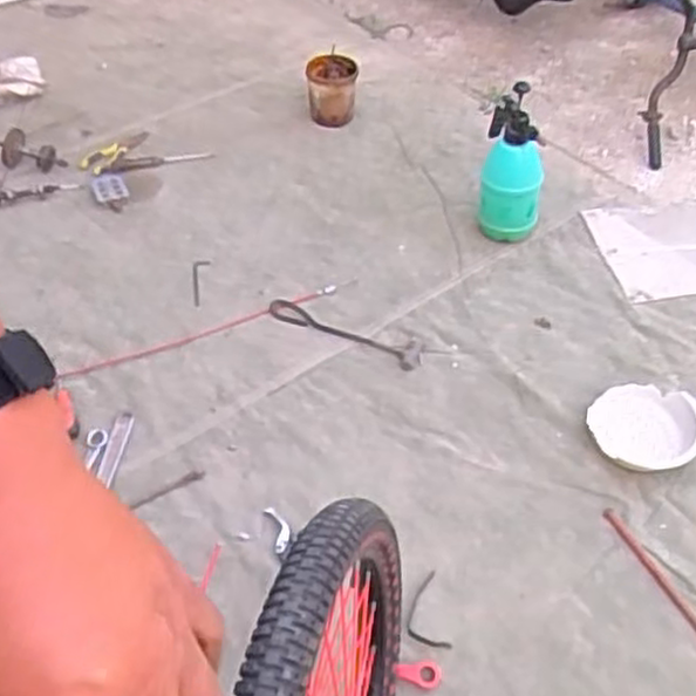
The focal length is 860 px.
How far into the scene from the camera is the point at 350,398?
1.45 m

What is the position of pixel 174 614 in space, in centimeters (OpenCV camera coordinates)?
(-6.5, 10.0, 32.4)

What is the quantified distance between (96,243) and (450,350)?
30.05 inches

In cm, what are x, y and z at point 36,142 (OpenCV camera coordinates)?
(-70.5, -46.6, 194.1)

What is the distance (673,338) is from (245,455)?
30.43 inches

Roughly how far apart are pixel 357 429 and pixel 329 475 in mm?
93

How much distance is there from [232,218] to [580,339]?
73.8 centimetres

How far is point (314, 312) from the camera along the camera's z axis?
1.59m

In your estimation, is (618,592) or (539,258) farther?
(539,258)

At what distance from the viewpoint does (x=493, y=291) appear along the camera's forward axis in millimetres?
1580

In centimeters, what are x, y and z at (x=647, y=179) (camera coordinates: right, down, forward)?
(61.8, -34.7, 176.7)

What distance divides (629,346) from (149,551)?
1.31 m

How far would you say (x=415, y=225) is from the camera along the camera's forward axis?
1760 millimetres

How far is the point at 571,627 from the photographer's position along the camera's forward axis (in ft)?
3.88

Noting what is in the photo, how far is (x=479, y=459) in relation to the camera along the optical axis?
1.39 meters

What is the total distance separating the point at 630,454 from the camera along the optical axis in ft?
4.36

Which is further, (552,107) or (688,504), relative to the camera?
(552,107)

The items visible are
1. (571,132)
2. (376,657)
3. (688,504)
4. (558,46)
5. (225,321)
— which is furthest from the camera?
(558,46)

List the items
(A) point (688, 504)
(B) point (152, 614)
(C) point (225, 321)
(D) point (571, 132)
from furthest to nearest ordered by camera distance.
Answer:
1. (D) point (571, 132)
2. (C) point (225, 321)
3. (A) point (688, 504)
4. (B) point (152, 614)

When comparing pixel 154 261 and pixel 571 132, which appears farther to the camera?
pixel 571 132

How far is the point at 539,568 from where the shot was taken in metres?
1.25

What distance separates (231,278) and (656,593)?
92.1cm

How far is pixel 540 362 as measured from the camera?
1.49 metres
